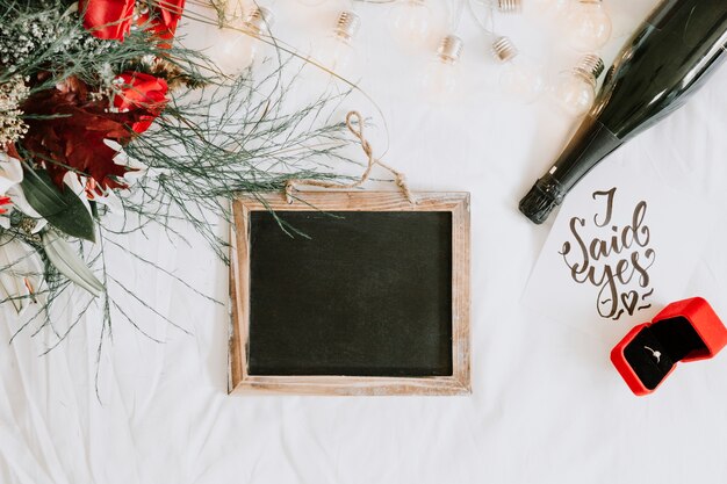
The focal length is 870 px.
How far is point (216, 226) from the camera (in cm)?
85.0
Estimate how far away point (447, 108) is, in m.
0.85
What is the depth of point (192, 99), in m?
0.84
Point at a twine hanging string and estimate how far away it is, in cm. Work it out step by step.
Position in the image: (366, 173)
Edge pixels: (286, 182), (402, 173)
Apparent span = sqrt((402 - 286)^2 + (182 - 173)^2) = 116 px
True span: about 11.1 cm
Distance = focal length * true span / apparent span = 870 * 11.1 / 116 = 83.2 cm
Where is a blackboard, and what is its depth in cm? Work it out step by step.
Position in the image: (352, 295)
Edge pixels: (236, 300), (466, 288)
Apparent span = sqrt((466 - 236)^2 + (300 - 288)^2) = 230 px
True span: about 22.4 cm
Distance = focal length * true span / apparent span = 870 * 22.4 / 230 = 84.7 cm
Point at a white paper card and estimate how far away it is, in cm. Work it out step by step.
Position in the image: (619, 248)
Edge pixels: (533, 309), (691, 195)
Apparent span = sqrt((691 - 533)^2 + (309 - 195)^2) = 195 px
True span: about 19.0 cm
Distance = focal length * true span / apparent span = 870 * 19.0 / 195 = 84.8 cm
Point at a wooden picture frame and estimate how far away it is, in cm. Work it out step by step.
Position in the image: (351, 381)
Edge pixels: (232, 313), (467, 279)
Apparent span = sqrt((467 - 232)^2 + (313 - 279)^2) = 237 px
True span: about 22.9 cm
Distance = focal length * true span / apparent span = 870 * 22.9 / 237 = 84.1 cm
